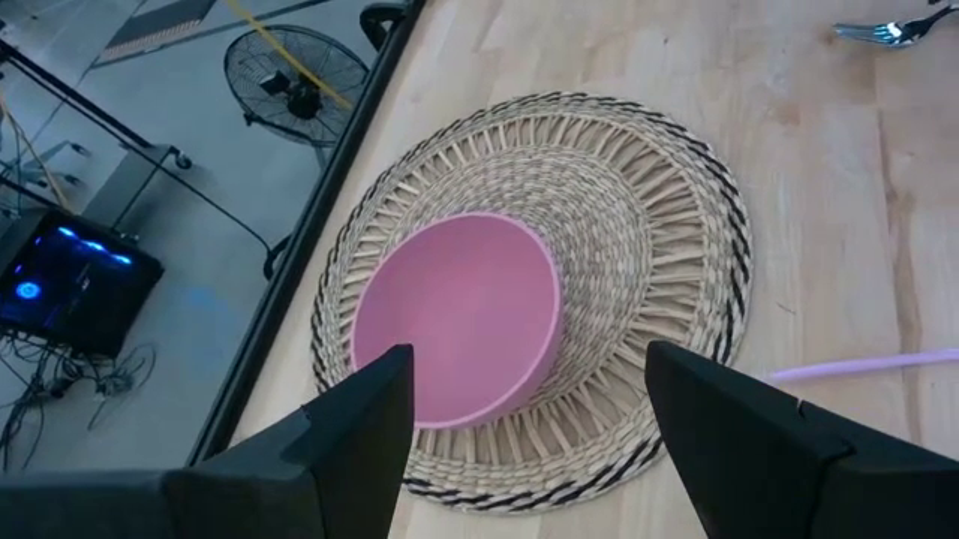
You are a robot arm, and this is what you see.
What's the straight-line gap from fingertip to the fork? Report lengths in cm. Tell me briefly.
Straight-line range from the fingertips to the fork: 43.4 cm.
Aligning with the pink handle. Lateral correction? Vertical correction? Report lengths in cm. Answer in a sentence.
The gripper is lined up with the pink handle once it moves 20.2 cm to the right and 8.8 cm down.
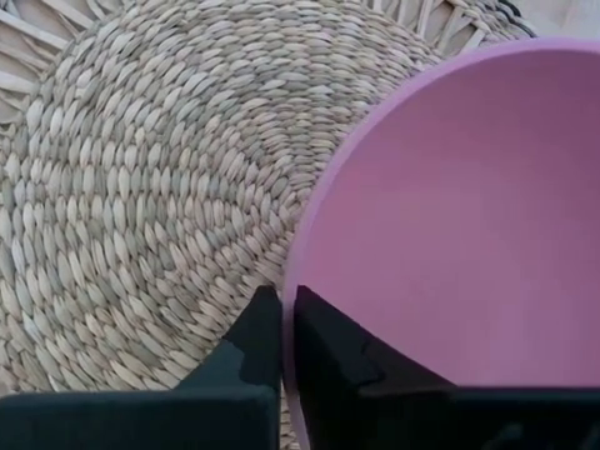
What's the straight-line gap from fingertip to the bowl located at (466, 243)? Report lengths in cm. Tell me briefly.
Straight-line range from the fingertips to the bowl: 7.4 cm.
